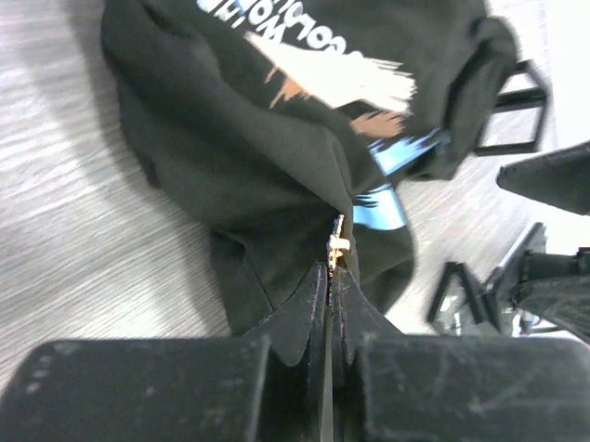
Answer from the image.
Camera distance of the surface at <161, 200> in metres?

0.207

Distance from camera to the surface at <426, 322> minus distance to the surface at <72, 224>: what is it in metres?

0.199

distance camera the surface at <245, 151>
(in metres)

0.185

